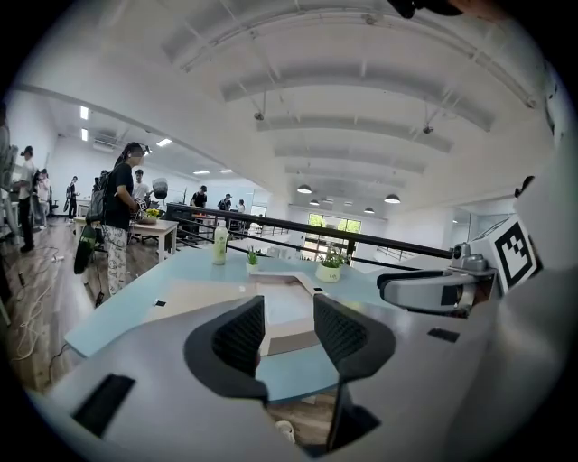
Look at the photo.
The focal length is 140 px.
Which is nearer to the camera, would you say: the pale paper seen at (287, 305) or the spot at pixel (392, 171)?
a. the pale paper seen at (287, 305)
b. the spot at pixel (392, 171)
a
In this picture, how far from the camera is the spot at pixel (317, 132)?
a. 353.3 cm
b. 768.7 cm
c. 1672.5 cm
a
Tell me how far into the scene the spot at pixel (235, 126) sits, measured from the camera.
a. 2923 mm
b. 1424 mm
a
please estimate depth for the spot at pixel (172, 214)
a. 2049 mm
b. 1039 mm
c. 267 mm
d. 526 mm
a
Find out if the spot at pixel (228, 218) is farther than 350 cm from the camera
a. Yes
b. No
b
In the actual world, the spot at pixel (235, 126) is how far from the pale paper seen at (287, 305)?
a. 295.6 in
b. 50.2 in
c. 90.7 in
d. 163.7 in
d
